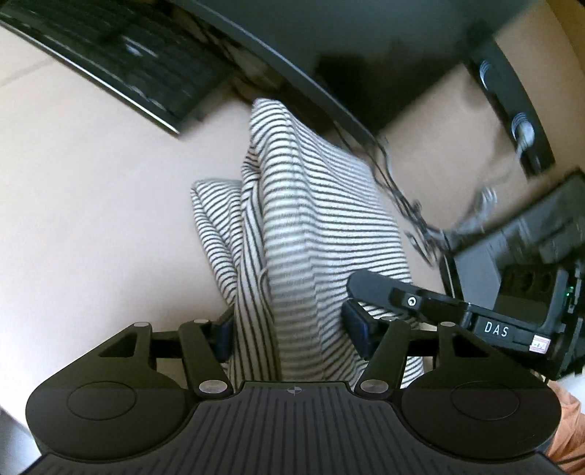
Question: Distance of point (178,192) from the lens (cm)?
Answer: 20.8 cm from the camera.

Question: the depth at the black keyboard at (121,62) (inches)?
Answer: I'd estimate 7.3 in.

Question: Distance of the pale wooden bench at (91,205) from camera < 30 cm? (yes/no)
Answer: Yes

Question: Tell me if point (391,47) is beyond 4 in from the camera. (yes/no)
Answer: Yes

